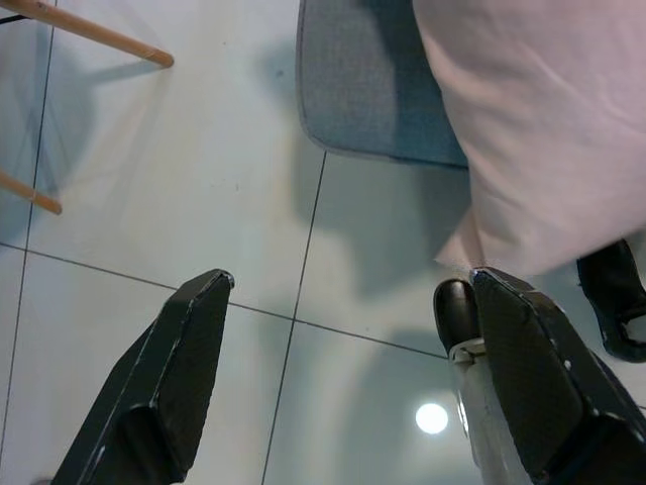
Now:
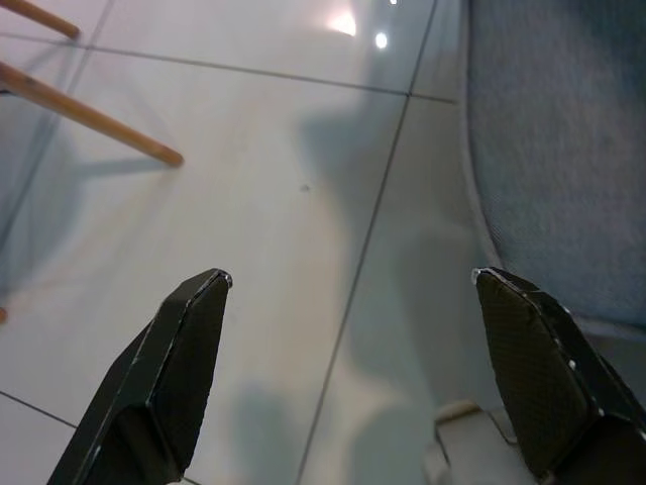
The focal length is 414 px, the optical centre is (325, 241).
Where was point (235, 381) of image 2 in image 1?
[247, 231]
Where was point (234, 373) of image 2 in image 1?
[245, 225]
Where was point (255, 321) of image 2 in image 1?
[256, 187]
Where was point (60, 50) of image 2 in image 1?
out of view
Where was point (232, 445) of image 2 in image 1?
[252, 273]
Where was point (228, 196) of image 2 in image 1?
[218, 89]
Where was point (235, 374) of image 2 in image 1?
[246, 226]
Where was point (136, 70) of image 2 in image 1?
out of view
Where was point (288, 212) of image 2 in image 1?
[269, 97]
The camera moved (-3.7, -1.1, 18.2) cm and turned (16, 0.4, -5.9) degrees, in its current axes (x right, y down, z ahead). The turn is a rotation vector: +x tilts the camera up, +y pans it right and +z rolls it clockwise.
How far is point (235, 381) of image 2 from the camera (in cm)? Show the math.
Match in image 1: (247, 231)
Lens distortion: small
Corrected for the turn = (247, 231) rotated by (-16, -0.4, 5.9) degrees = (237, 340)
Shift in y = 340 - 381 = -41 px
Pixels from centre = 340 - 241 = 99 px
Depth = (focal length * move down - pixels from centre * move ahead) / shift = (414 * (-1.1) - 99 * 18.2) / (-41) = (-455.4 - 1801.8) / (-41) = -2257.2 / (-41) = 55.1 cm
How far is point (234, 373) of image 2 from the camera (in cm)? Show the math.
Match in image 1: (245, 225)
Lens distortion: small
Corrected for the turn = (245, 225) rotated by (-16, -0.4, 5.9) degrees = (236, 334)
Shift in y = 334 - 373 = -39 px
Pixels from centre = 334 - 241 = 93 px
Depth = (focal length * move down - pixels from centre * move ahead) / shift = (414 * (-1.1) - 93 * 18.2) / (-39) = (-455.4 - 1692.6) / (-39) = -2148 / (-39) = 55.1 cm
